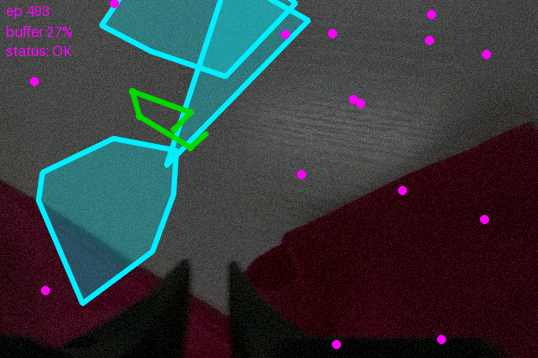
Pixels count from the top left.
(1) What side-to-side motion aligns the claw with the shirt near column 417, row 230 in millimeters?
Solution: 83 mm right
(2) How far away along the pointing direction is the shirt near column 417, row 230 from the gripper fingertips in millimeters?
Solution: 17 mm
